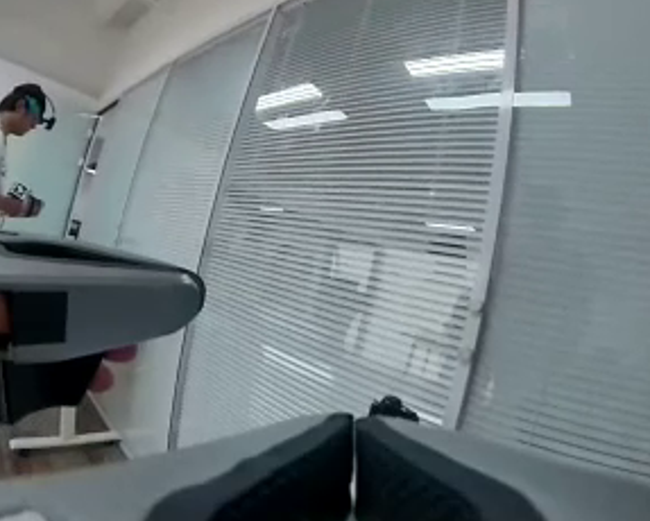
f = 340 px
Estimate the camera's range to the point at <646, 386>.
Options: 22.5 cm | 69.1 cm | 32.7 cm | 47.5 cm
47.5 cm
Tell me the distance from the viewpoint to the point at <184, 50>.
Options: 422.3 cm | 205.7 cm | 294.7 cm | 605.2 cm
205.7 cm
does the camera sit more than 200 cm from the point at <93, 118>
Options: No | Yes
Yes
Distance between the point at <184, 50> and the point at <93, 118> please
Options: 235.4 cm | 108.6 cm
235.4 cm
